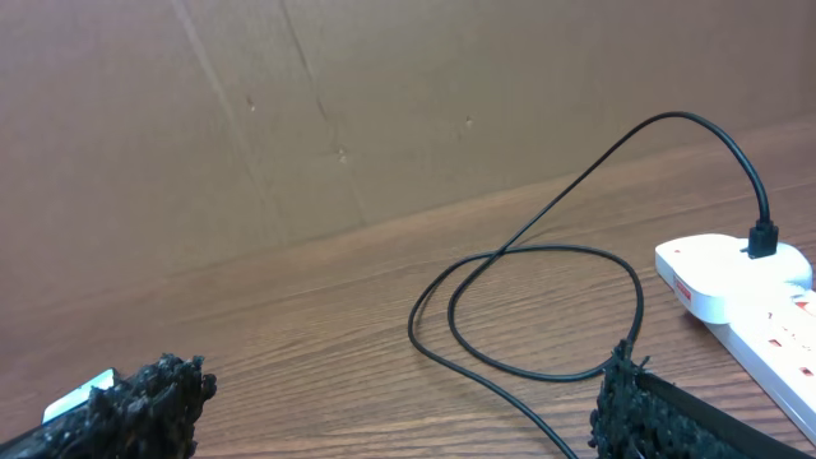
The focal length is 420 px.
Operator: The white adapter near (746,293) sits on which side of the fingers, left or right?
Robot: right
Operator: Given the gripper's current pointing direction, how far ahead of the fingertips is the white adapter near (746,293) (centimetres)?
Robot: 14.8
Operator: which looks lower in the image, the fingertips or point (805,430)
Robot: point (805,430)
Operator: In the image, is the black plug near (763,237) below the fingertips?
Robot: no
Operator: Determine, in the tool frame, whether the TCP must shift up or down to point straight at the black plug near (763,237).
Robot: down
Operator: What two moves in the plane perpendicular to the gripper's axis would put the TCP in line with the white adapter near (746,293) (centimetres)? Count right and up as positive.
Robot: [+21.6, -7.4]
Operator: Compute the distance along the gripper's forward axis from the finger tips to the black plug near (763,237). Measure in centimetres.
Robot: 16.3
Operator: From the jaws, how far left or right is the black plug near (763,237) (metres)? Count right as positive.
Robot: +0.226
